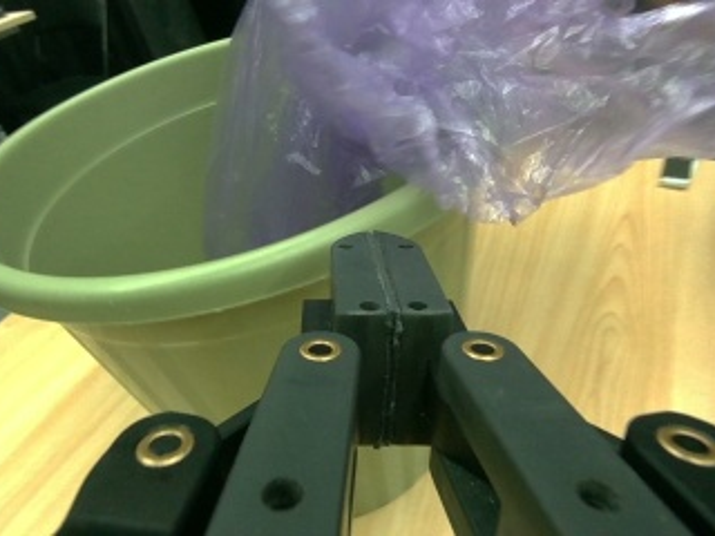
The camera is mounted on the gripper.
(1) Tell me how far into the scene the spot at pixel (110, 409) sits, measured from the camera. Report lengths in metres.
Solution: The distance from the camera to the spot at pixel (110, 409) comes out to 0.335 m.
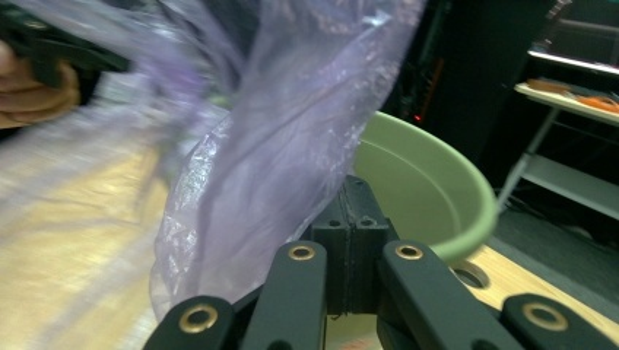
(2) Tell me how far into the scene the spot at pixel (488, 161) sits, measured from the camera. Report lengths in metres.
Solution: The distance from the camera to the spot at pixel (488, 161) comes out to 1.785 m.
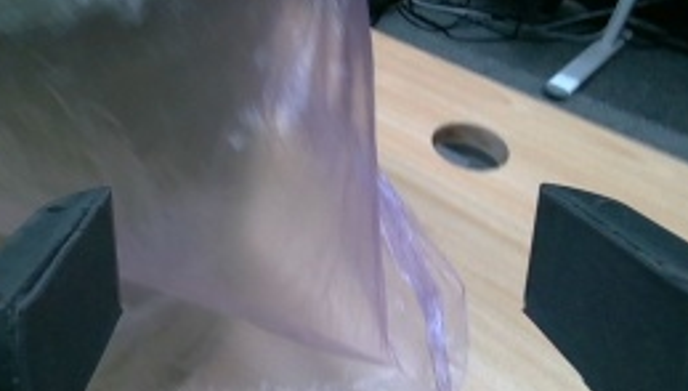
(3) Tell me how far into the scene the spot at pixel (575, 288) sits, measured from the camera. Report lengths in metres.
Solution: The distance from the camera to the spot at pixel (575, 288) comes out to 0.092 m.
